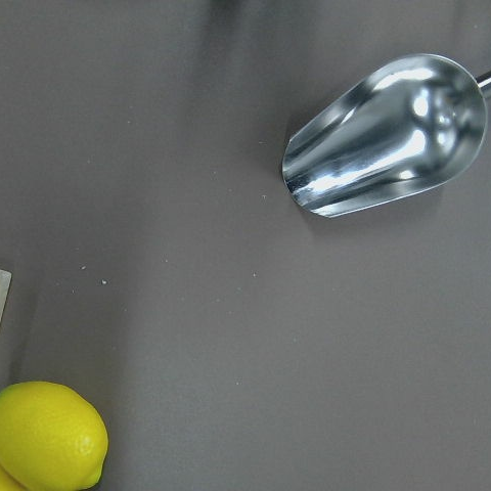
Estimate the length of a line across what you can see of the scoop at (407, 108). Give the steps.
Real span ≈ 9.9 cm
Endpoints: (385, 64), (444, 183)
Span in pixels = √((444 − 385)² + (183 − 64)²) = 133 px
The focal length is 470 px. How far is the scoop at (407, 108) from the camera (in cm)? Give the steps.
Distance = focal length × real span / span in pixels = 470 × 9.9 / 133 = 35.0 cm
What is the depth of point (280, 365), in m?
0.379
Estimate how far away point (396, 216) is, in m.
0.384
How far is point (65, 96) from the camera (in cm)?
37.1
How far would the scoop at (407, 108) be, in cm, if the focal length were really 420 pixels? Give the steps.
Distance = focal length × real span / span in pixels = 420 × 9.9 / 133 = 31.3 cm
